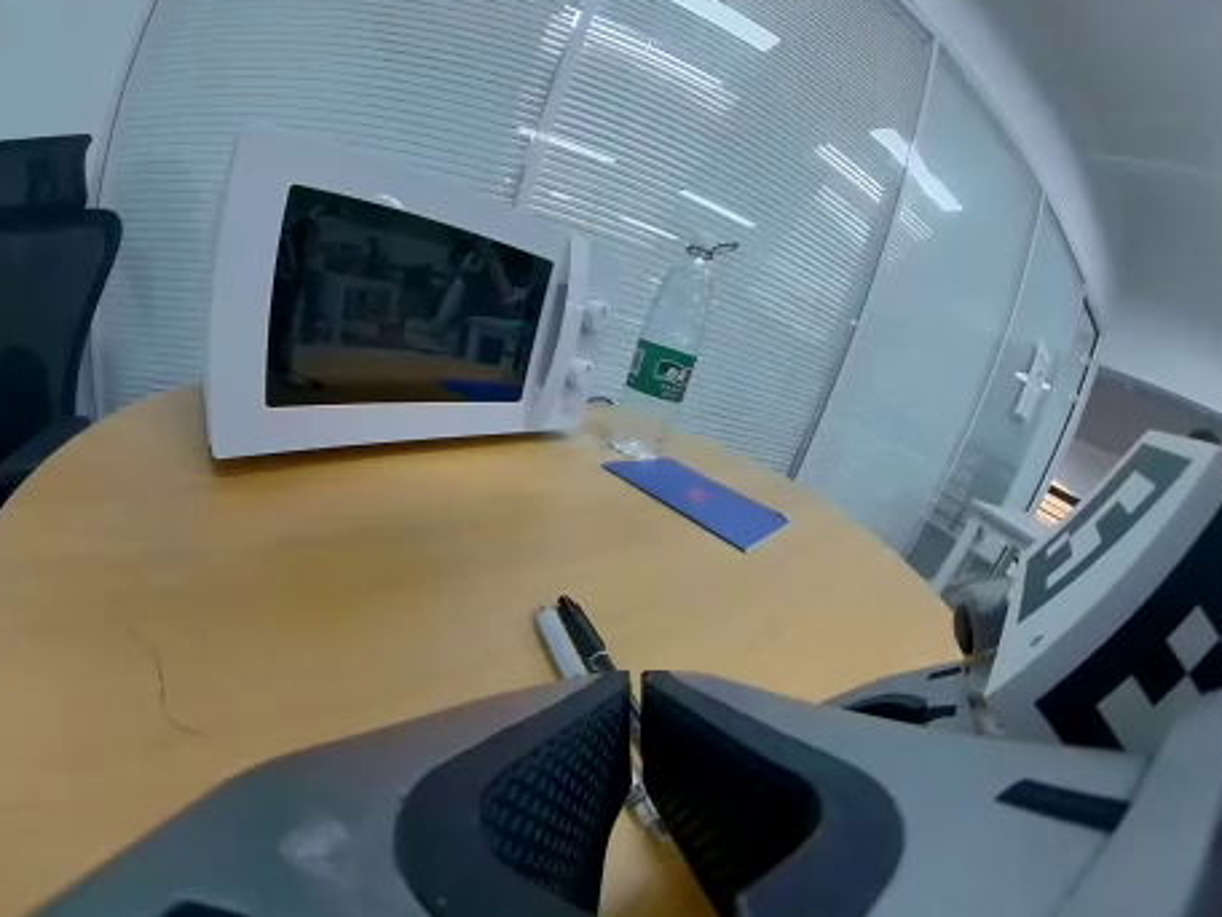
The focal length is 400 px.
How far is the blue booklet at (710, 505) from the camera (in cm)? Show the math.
True span: about 21.0 cm
Opposite edges: (621, 461), (769, 535)
Span in pixels = sqrt((769 - 621)^2 + (535 - 461)^2) = 165 px
Distance from the camera = focal length * true span / span in pixels = 400 * 21.0 / 165 = 50.9 cm
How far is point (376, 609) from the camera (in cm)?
19.6
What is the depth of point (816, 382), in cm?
125.6
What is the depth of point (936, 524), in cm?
197.0
